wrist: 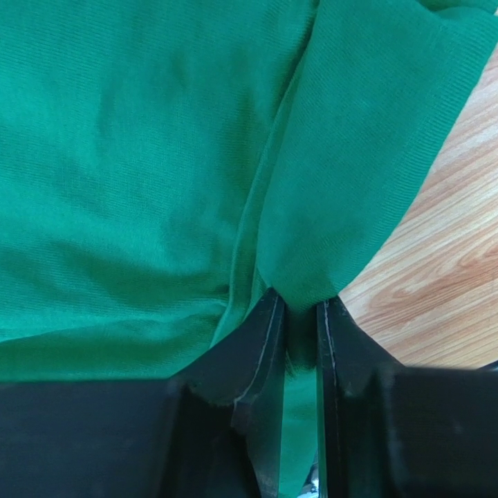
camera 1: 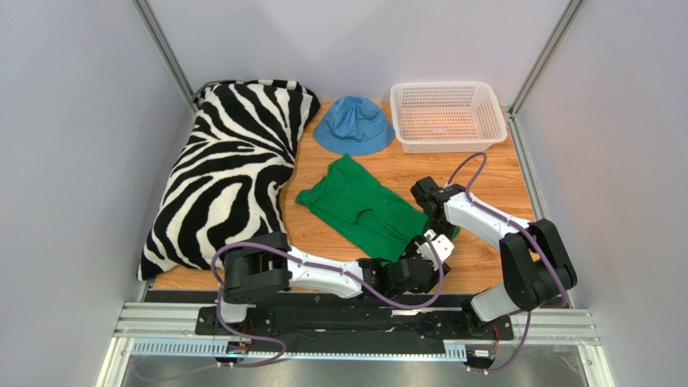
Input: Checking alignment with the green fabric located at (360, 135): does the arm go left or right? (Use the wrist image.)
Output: right
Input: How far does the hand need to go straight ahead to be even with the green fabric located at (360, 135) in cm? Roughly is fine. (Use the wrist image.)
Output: 2 cm
